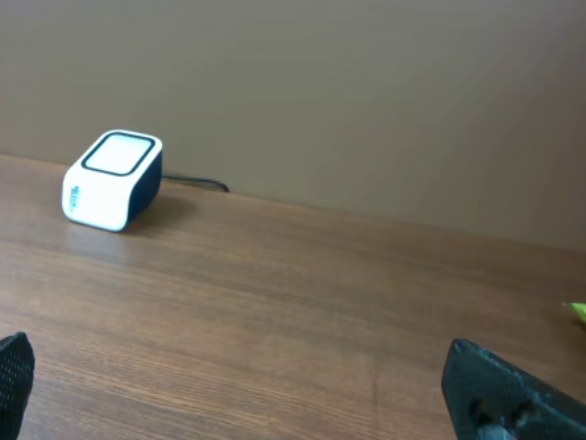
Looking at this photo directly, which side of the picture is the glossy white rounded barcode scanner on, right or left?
Left

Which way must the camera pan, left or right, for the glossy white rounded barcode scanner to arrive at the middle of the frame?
Left

